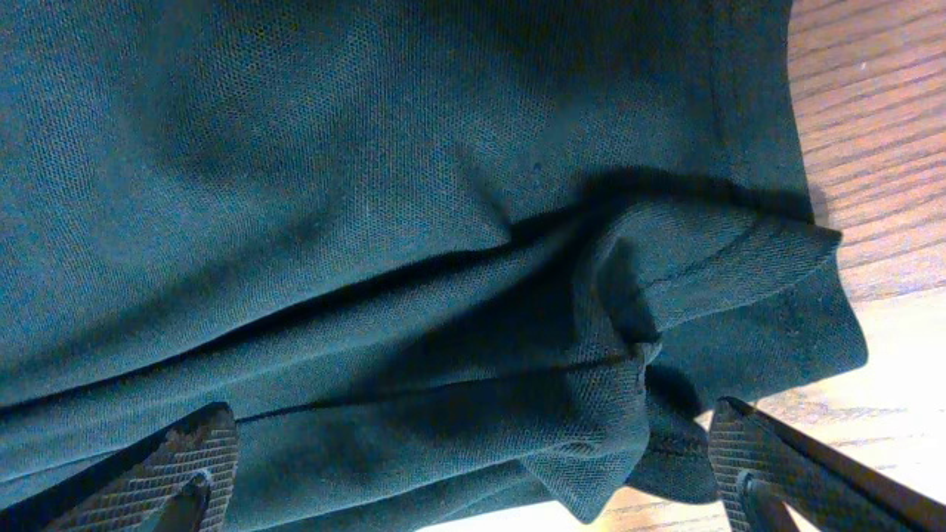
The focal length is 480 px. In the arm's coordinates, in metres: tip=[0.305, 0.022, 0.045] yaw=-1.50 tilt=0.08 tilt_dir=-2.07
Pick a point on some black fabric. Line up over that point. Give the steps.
Black fabric: at (416, 223)
Spot straight below the gripper: (458, 304)
Error right in the image ≈ -0.011 m
Error up in the image ≈ 0.026 m
Image right, in the arm's axes = (cos(yaw), sin(yaw)) = (cos(-1.50), sin(-1.50)) = (0.071, -0.997)
Image up, in the arm's axes = (-sin(yaw), cos(yaw)) = (0.997, 0.071)
Move = error right × image right + error up × image up = -0.011 × (0.071, -0.997) + 0.026 × (0.997, 0.071) = (0.025, 0.013) m
New position = tip + move = (0.305, 0.022) + (0.025, 0.013) = (0.330, 0.035) m
Distance to move = √(0.025² + 0.013²) = 0.028 m
Lined up before the move (within 0.02 m)? 0.028 ≥ 0.02, so no
